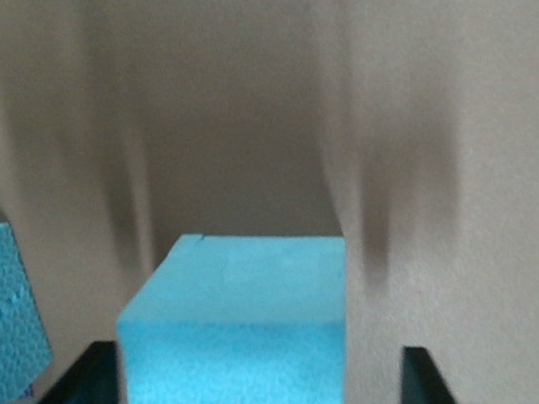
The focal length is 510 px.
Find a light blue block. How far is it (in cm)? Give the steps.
Pixel: (231, 335)
Opposite edges: (125, 363), (342, 363)
Size in the image = 342 - 125 = 217 px
True size ≈ 5.3 cm
Distance = focal length * true size / size in the image = 510 * 5.3 / 217 = 12.5 cm
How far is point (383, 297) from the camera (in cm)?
18.5
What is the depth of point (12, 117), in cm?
17.9
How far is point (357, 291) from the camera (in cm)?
18.5
